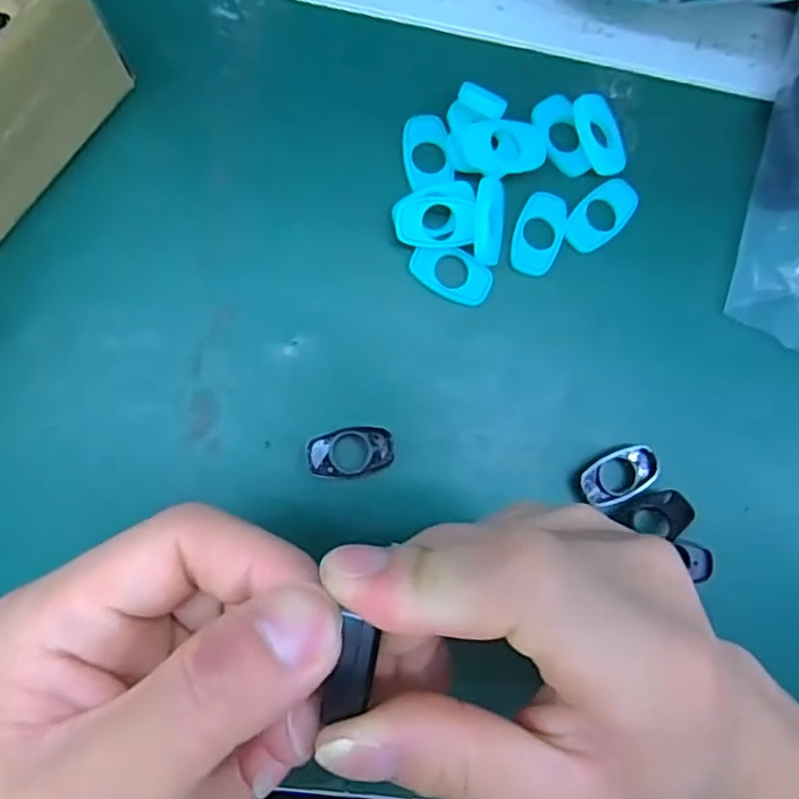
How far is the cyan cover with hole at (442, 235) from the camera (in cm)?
24.7
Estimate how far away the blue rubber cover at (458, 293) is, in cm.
25.3
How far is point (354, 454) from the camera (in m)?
0.24
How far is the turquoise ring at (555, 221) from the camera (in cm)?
25.7
